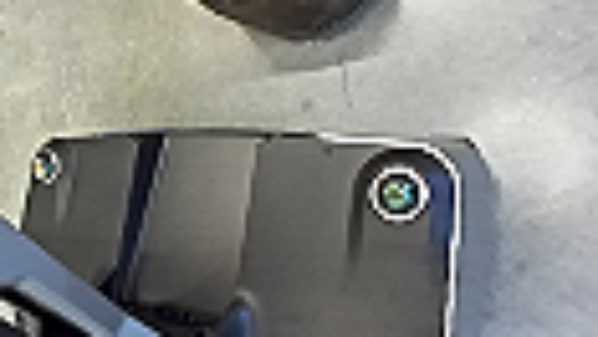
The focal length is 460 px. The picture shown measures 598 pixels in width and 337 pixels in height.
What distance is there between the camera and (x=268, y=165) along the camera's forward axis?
0.541 m

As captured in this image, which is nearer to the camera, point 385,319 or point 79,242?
point 385,319

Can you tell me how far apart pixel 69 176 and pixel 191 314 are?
0.966 feet

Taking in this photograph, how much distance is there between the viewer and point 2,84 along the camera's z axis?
120.6cm

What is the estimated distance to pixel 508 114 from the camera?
70.3 cm

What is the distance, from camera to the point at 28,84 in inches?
45.56

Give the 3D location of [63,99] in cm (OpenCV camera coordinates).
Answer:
(-57.9, -17.1, 109.1)

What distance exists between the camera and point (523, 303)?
0.670 meters

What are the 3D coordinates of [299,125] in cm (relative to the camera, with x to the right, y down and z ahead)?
(-0.1, -7.8, 82.6)

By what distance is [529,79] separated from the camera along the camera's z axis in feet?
2.283

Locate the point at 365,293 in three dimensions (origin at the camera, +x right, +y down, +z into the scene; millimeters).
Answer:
(65, 125, 466)

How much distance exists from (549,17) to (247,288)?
0.571m

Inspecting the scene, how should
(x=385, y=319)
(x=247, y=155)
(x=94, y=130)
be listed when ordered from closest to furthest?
(x=385, y=319) < (x=247, y=155) < (x=94, y=130)

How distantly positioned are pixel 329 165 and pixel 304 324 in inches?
6.68

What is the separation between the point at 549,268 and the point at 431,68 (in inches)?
13.13

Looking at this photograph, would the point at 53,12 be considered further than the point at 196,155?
Yes

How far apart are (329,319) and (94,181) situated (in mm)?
400

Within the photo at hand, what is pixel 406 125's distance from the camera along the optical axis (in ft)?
2.478

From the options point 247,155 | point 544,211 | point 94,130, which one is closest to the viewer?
point 247,155

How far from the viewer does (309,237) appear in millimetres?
500

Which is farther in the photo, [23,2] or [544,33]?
[23,2]

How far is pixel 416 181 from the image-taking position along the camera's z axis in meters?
0.456

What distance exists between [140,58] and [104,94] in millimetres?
130
